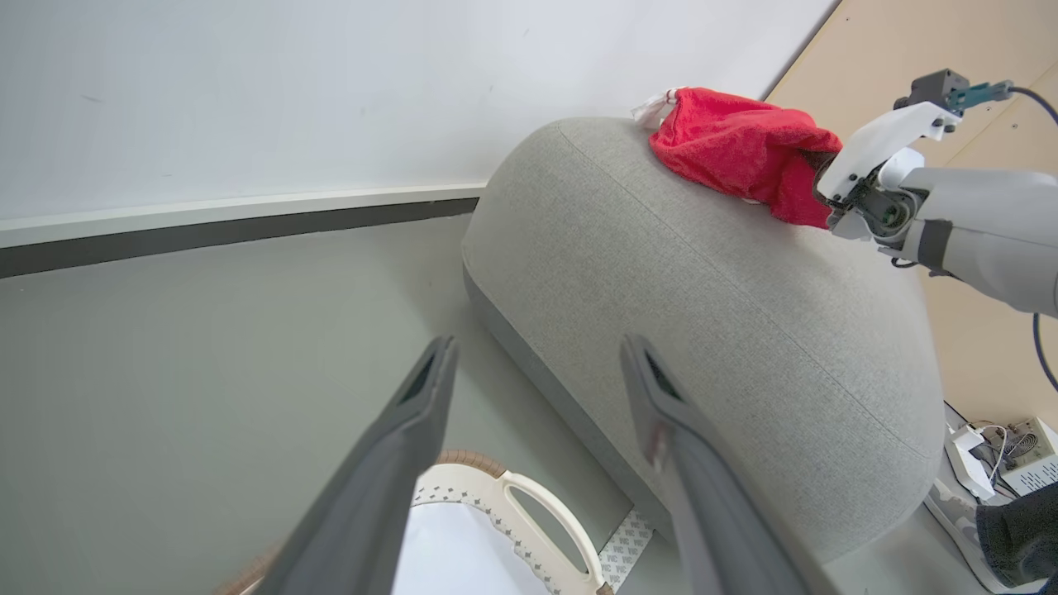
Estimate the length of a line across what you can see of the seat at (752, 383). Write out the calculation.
Physical span ~ 54.3 cm
Endpoints: (465, 234), (932, 477)
Apparent span = sqrt((932 - 465)**2 + (477 - 234)**2) = 526 px
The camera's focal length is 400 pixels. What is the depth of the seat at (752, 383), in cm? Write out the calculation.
Depth = focal length * physical span / apparent span = 400 * 54.3 / 526 = 41.3 cm
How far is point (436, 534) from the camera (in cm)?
35.3
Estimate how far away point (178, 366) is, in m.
0.413
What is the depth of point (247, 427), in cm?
40.6
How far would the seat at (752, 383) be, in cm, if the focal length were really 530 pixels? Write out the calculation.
Depth = focal length * physical span / apparent span = 530 * 54.3 / 526 = 54.7 cm
